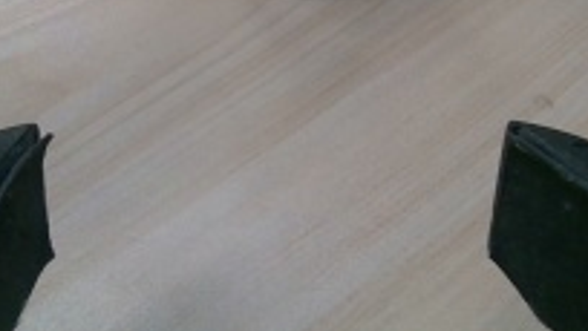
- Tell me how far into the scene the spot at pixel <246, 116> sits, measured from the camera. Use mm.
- 180 millimetres
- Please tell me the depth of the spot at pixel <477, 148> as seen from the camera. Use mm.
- 192 millimetres
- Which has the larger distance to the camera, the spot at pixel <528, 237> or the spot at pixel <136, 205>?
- the spot at pixel <136, 205>
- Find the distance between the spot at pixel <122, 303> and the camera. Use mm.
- 144 millimetres
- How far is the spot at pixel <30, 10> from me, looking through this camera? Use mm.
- 184 millimetres
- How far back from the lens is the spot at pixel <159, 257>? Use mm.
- 152 millimetres
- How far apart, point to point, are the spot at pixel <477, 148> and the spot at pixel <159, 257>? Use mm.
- 98 millimetres
